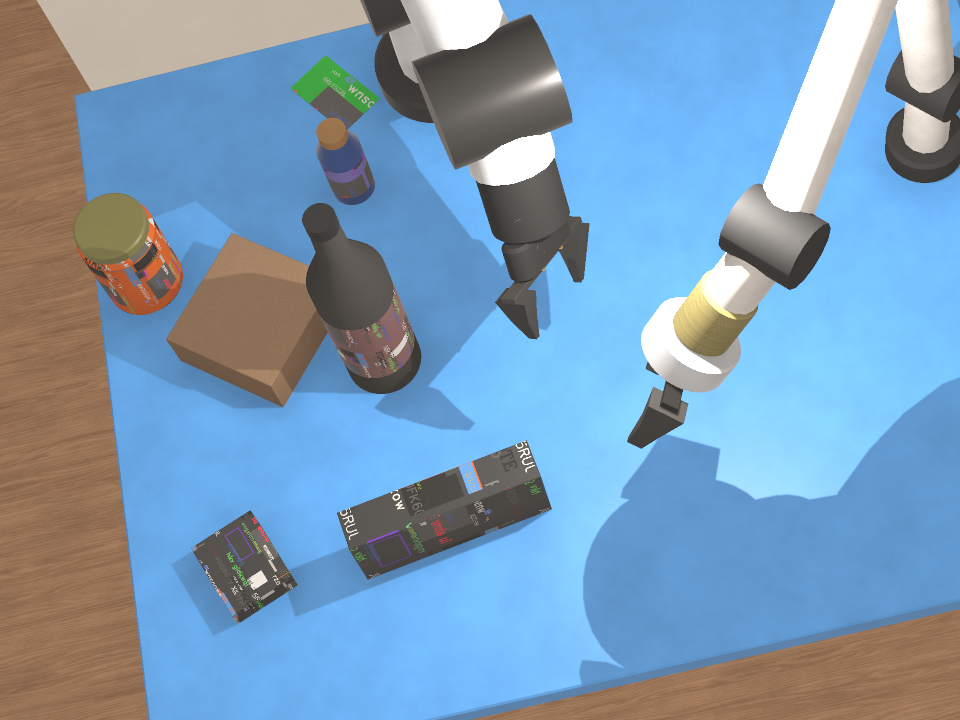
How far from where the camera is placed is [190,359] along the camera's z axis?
2.053m

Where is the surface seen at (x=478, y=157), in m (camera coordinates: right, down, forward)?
(-0.001, -0.171, 1.720)

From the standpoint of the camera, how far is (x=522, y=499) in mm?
1906

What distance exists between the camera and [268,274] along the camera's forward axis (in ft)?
6.702

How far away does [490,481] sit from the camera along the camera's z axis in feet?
6.165

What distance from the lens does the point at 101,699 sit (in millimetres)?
2877

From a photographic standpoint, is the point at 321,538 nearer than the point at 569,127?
Yes

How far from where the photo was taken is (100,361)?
310.2 cm

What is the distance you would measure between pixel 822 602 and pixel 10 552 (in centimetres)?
150.4

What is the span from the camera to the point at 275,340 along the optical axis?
2.011 meters

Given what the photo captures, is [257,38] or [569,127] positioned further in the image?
[257,38]

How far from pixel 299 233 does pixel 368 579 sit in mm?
391

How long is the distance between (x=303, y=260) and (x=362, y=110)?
18.4 cm

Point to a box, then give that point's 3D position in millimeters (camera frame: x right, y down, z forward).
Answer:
(251, 321), at (-227, -38, 2024)

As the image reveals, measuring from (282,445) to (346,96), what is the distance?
40.3 centimetres

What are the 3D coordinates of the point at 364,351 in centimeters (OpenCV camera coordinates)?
(-11.0, -0.8, 193.7)

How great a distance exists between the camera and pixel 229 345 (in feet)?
6.615
